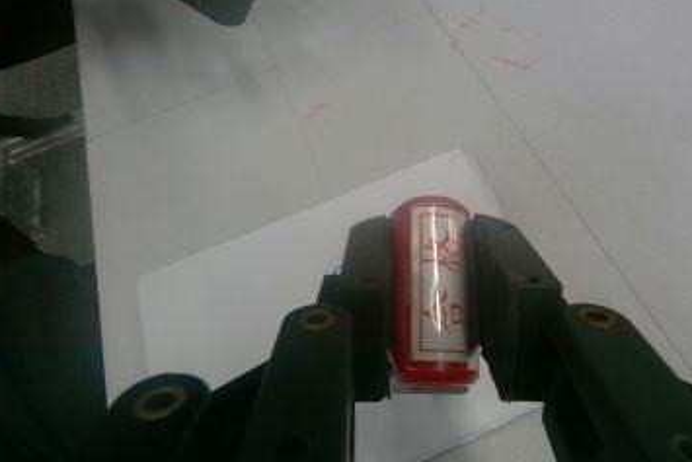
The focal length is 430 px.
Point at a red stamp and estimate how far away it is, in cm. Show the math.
Pixel: (433, 287)
Edges: (434, 197), (434, 386)
Apparent span = 386 - 197 = 189 px
Physical span ≈ 4.1 cm
Distance from the camera = focal length × physical span / apparent span = 430 × 4.1 / 189 = 9.3 cm
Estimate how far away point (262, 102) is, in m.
0.219
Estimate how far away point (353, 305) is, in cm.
7.6
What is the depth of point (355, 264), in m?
0.084
